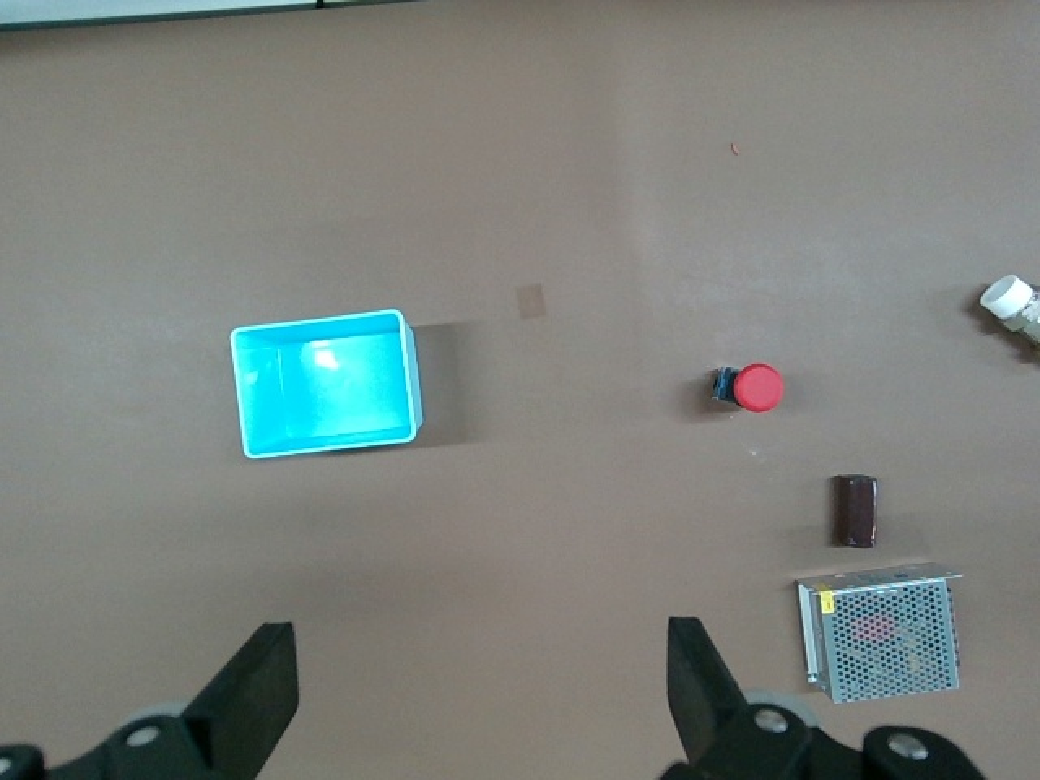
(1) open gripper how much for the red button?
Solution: Approx. 0.037 m.
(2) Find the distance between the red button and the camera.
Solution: Approx. 0.502 m.
